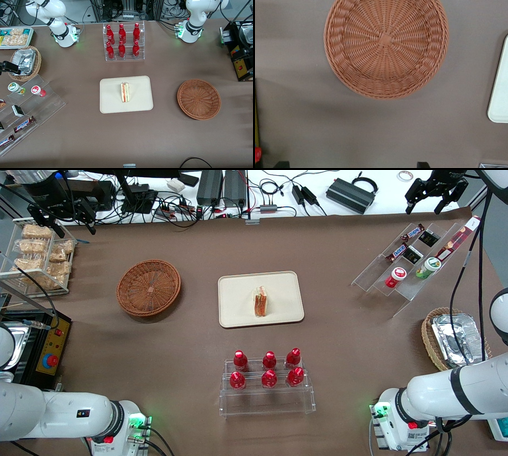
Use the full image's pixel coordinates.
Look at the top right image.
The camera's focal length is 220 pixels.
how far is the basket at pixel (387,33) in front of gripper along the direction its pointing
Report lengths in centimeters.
40.7 centimeters.
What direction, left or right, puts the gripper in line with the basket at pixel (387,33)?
Right.
